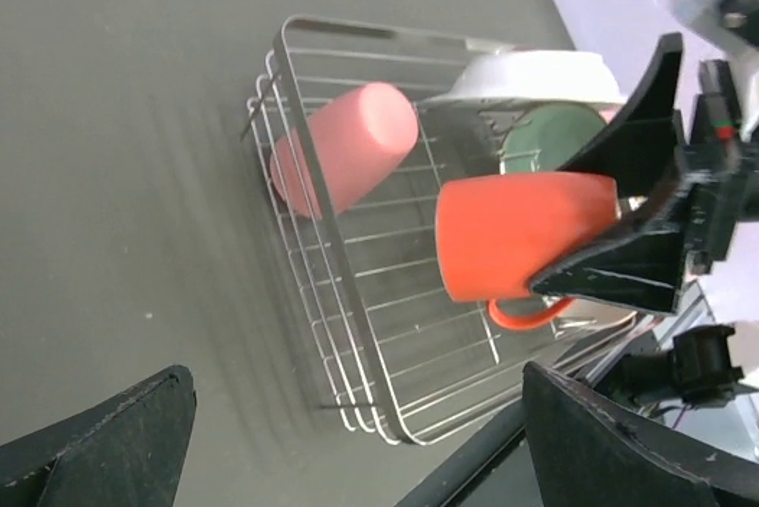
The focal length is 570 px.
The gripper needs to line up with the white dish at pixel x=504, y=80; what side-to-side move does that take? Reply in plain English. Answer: Something like 119mm right.
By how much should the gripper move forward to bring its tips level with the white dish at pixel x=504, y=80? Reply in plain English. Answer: 353mm along the approach axis.
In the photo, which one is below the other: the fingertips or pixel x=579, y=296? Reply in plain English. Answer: In the photo, the fingertips are below pixel x=579, y=296.
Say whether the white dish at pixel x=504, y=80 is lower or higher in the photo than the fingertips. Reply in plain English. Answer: In the photo, the white dish at pixel x=504, y=80 appears higher than the fingertips.
